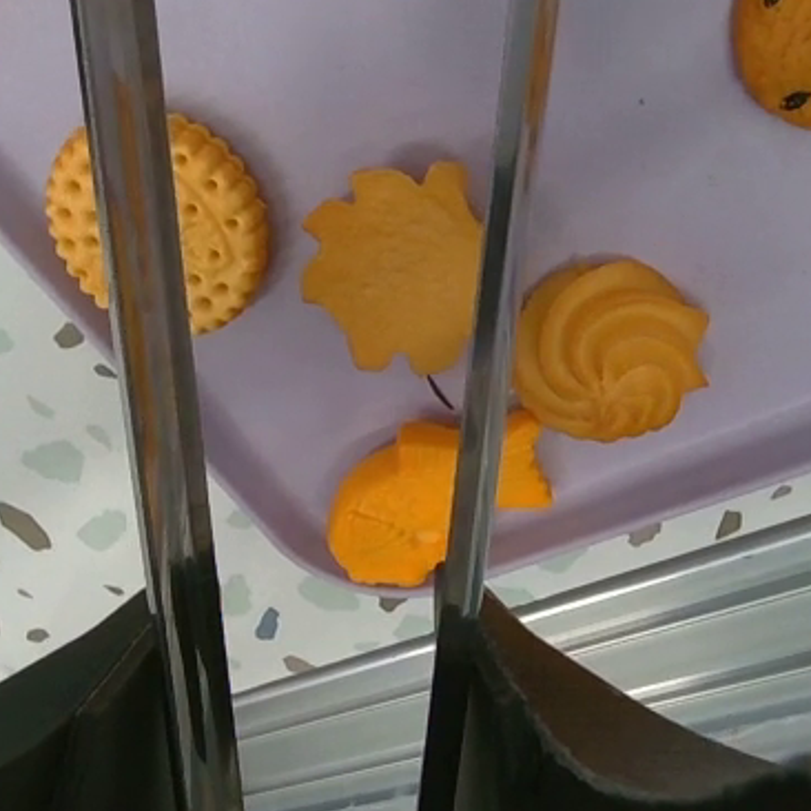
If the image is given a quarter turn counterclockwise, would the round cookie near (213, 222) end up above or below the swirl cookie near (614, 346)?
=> Below
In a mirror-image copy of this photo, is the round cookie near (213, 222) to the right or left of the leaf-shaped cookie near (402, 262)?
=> Right
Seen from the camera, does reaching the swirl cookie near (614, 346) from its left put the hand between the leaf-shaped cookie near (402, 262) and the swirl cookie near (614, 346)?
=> Yes
